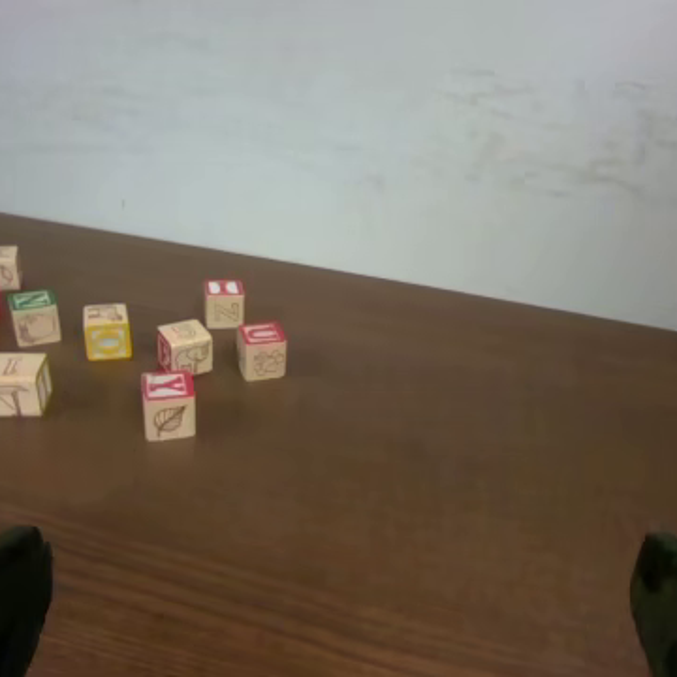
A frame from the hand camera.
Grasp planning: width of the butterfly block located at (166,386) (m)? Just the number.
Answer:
0.030
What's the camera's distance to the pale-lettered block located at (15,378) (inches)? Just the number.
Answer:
14.4
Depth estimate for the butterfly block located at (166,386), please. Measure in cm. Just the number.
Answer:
37.4
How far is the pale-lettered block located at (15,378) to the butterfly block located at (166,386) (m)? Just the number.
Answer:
0.090
